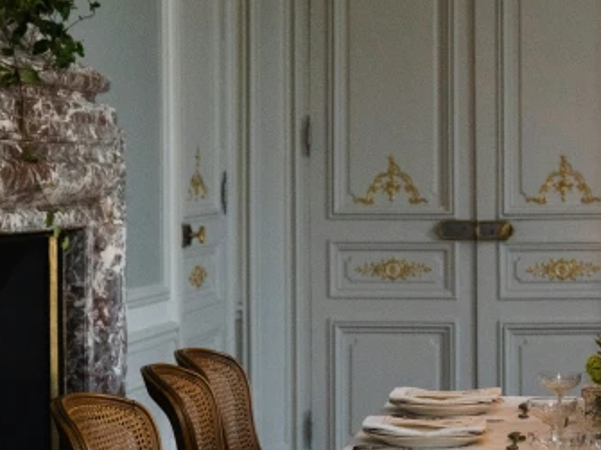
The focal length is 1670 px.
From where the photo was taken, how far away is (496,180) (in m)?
6.22

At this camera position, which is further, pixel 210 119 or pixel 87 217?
pixel 210 119

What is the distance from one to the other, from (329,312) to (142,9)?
5.77 ft

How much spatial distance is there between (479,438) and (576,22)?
3.10 meters

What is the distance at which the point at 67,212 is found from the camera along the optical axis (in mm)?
3589

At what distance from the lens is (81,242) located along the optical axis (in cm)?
371

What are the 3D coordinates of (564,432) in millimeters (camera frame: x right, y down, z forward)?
(441, 349, 2770)

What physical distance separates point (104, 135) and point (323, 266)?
263cm

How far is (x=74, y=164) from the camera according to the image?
359 cm

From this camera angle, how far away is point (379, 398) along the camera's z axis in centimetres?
633

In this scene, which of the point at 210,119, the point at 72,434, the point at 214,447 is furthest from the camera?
the point at 210,119

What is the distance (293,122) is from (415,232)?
2.03ft

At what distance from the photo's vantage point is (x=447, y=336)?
6.28 meters

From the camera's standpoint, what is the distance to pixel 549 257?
20.4ft

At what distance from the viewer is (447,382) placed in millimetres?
6282

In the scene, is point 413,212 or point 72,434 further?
point 413,212

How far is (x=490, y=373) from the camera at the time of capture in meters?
6.25

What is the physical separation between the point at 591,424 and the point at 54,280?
1.19 metres

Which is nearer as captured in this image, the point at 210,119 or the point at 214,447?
the point at 214,447

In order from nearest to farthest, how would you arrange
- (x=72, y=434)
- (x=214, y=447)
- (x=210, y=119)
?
(x=72, y=434) → (x=214, y=447) → (x=210, y=119)

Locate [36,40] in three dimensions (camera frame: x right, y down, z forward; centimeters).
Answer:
(-58, -41, 375)

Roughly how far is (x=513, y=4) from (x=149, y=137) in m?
1.74

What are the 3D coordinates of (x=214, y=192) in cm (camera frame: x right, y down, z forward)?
(-30, -11, 595)
